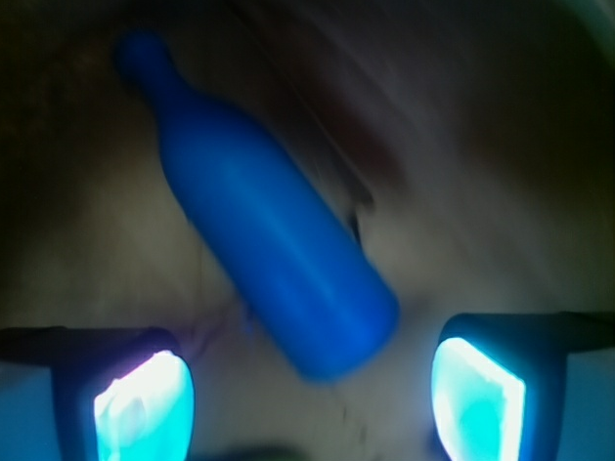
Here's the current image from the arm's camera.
What depth would a depth sensor at the camera report for pixel column 353, row 175? I need it in mm. Write numbers in words. -> one hundred ten millimetres
Check: pixel column 125, row 201 nearer than 200 millimetres to camera? Return a boolean. -> true
Find the depth of pixel column 404, row 141. I need it in mm. Write numbers in words. -> one hundred eight millimetres
At what distance from the camera does pixel column 303, row 401 appear? I need it in mm. Write numbers in words. -> one hundred fifteen millimetres
How far apart are pixel column 478, row 168 and pixel column 123, row 279 in real space, point to point? I need it in mm. Write numbers in words. -> one hundred twenty-eight millimetres
